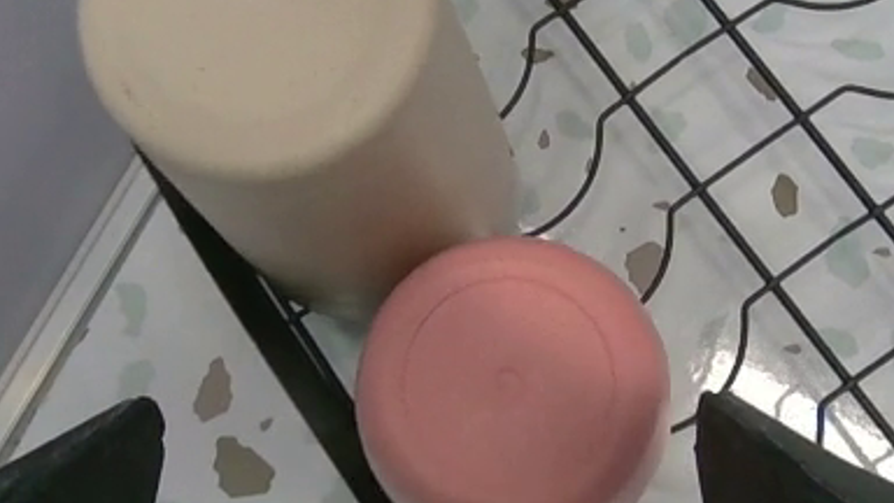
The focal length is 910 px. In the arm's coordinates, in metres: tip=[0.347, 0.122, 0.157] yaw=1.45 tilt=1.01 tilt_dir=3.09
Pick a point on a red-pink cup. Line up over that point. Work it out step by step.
Red-pink cup: at (515, 359)
Where the gripper would land: (438, 410)
Gap right in the picture ≈ 0.013 m
Gap up in the picture ≈ 0.009 m
Picture right, in the arm's axes = (cos(yaw), sin(yaw)) = (cos(1.45), sin(1.45)) = (0.121, 0.993)
Picture up, in the arm's axes = (-sin(yaw), cos(yaw)) = (-0.993, 0.121)
Move = gap right · picture right + gap up · picture up = 0.013 · (0.121, 0.993) + 0.009 · (-0.993, 0.121) = (-0.007, 0.014) m
Target = tip + move = (0.347, 0.122) + (-0.007, 0.014) = (0.340, 0.136) m
Length of the move = √((-0.007)² + 0.014²) = 0.016 m
Lined up to begin with (within 0.02 m)? 0.016 < 0.02, so yes
